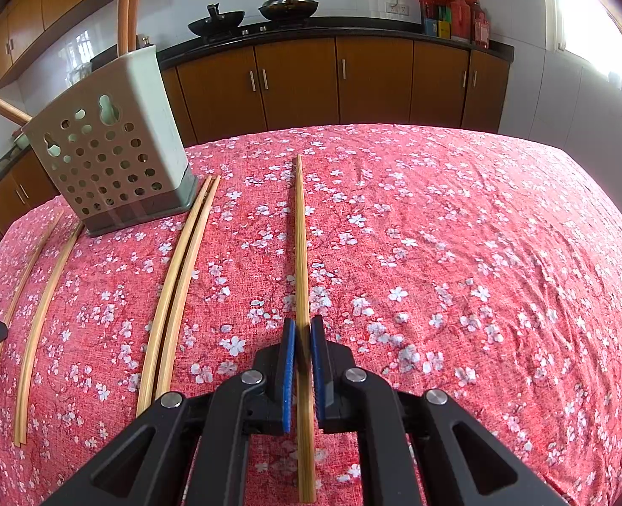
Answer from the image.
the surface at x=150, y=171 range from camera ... 0.176 metres
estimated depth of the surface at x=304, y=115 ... 1.224 metres
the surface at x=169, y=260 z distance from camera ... 0.171 metres
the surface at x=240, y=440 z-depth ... 0.049 metres
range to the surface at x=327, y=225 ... 0.184 metres
